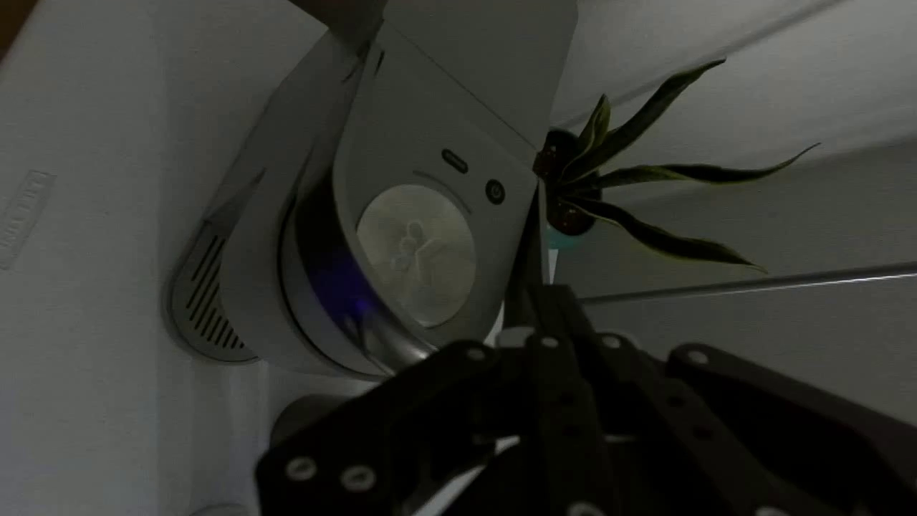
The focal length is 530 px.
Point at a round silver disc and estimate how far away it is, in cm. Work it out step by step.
Position in the image: (415, 239)
Edges: (389, 188), (456, 312)
Apparent span = √((456 - 389)² + (312 - 188)²) = 141 px
Actual span ≈ 6.2 cm
Distance from the camera = focal length × actual span / apparent span = 530 × 6.2 / 141 = 23.3 cm
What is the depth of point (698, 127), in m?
0.929
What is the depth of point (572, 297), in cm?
15.6
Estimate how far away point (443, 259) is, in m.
0.236
